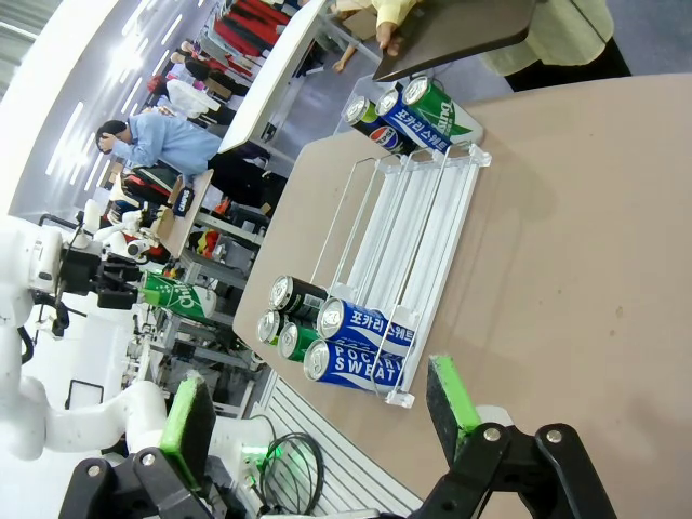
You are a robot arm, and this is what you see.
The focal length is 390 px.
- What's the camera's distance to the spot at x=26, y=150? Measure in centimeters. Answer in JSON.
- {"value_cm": 289.6}
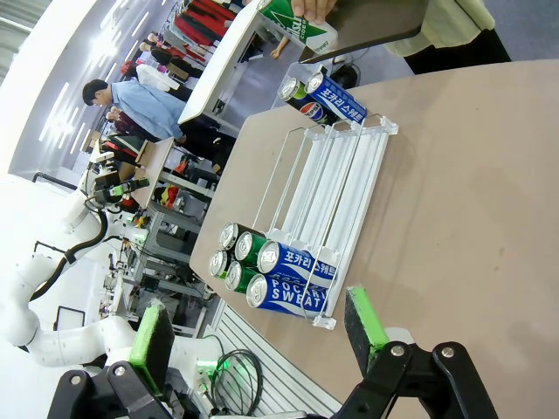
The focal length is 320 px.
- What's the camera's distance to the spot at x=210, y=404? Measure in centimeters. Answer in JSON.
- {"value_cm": 87.4}
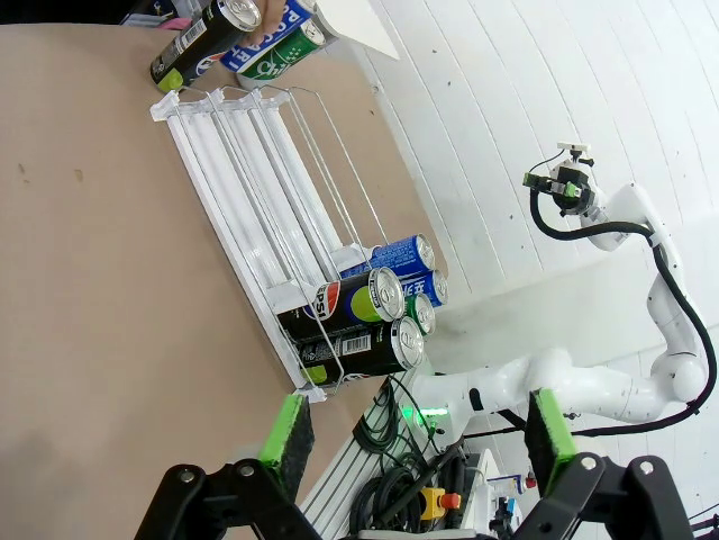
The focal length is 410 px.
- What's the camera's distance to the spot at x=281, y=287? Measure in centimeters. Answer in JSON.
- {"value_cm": 44.9}
